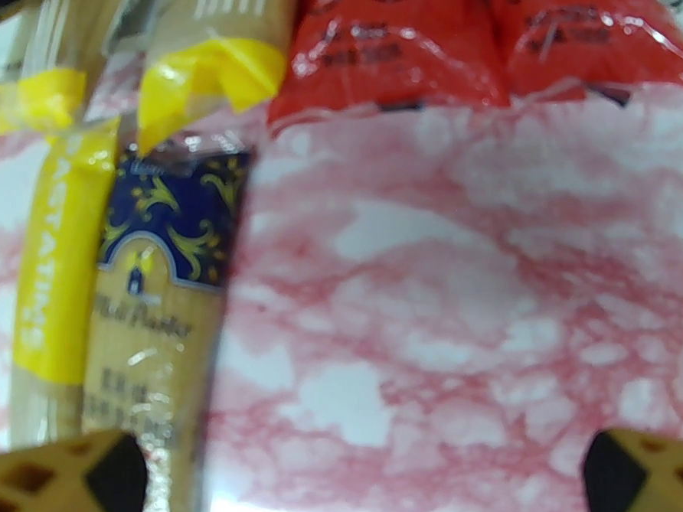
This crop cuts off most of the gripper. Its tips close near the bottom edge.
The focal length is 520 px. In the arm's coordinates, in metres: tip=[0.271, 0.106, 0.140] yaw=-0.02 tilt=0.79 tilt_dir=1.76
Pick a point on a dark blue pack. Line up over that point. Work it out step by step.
Dark blue pack: at (158, 282)
Going straight down, the gripper lands at: (433, 416)
Offset right in the picture ≈ -0.127 m
Offset up in the picture ≈ 0.060 m
Picture right, in the arm's axes = (cos(yaw), sin(yaw)) = (cos(-0.02), sin(-0.02)) = (1.000, -0.020)
Picture up, in the arm's axes = (-sin(yaw), cos(yaw)) = (0.020, 1.000)
Move = offset right * picture right + offset up * picture up = -0.127 * (1.000, -0.020) + 0.060 * (0.020, 1.000) = (-0.126, 0.063) m
New position = tip + move = (0.271, 0.106) + (-0.126, 0.063) = (0.145, 0.169) m
Length of the move = sqrt((-0.126)^2 + 0.063^2) = 0.141 m
Lined up before moving (within 0.02 m)? 0.141 >= 0.02, so no
